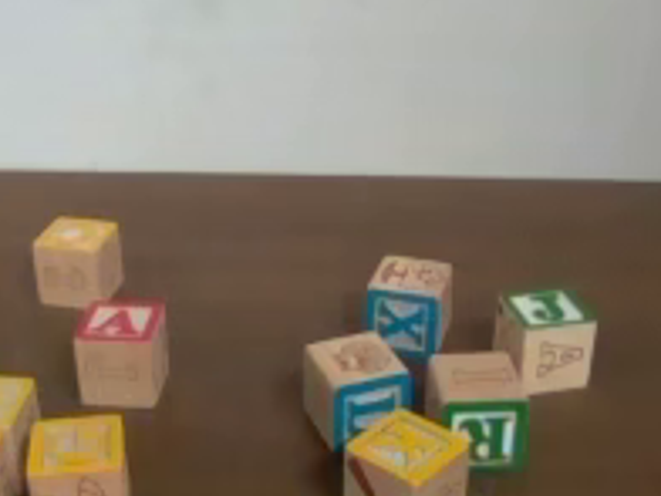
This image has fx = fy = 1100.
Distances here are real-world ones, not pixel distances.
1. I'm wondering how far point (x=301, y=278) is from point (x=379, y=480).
about 18.9 cm
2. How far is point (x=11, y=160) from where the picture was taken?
about 64.2 cm
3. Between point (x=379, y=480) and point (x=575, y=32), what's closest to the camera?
point (x=379, y=480)
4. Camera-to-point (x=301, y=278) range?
about 52.4 cm
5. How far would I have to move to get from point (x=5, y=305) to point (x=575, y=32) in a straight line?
about 33.1 cm
